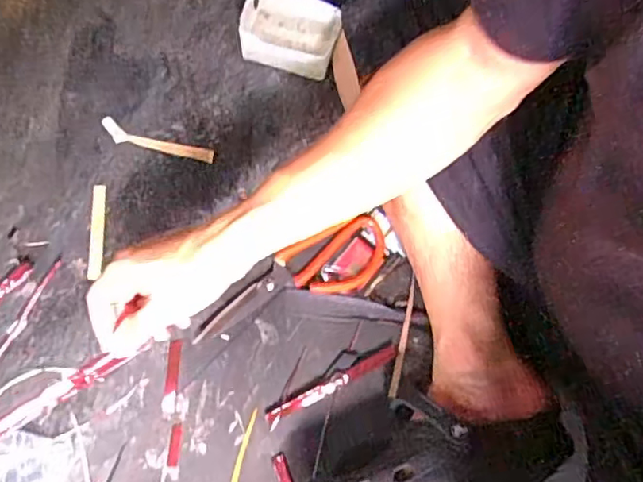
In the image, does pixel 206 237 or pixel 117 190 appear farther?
pixel 117 190

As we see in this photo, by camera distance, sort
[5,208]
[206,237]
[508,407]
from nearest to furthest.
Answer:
1. [206,237]
2. [508,407]
3. [5,208]

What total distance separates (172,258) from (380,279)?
27.5 centimetres

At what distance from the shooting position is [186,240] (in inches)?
16.89

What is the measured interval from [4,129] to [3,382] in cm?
26.1

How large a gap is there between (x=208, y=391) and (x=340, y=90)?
0.35 m

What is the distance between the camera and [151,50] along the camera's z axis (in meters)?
0.66

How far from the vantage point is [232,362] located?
60.2 cm

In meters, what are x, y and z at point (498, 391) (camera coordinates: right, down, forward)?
(0.164, 0.139, 0.548)

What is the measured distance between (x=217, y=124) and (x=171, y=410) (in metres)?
0.31

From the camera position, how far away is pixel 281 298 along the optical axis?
0.61 m

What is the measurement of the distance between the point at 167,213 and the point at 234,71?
0.584 feet

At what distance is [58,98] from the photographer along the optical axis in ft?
2.09

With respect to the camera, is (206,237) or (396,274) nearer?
(206,237)

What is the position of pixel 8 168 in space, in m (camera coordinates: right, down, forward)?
(-0.329, -0.076, 0.620)

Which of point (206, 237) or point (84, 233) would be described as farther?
point (84, 233)

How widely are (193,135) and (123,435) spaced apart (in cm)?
31.9

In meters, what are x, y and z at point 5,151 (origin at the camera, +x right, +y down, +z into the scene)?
(-0.332, -0.094, 0.620)

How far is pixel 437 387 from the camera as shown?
570 mm

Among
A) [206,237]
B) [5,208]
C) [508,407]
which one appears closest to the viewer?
[206,237]

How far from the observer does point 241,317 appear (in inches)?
23.63

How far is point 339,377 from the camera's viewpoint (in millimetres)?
595

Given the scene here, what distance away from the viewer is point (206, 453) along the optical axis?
583mm
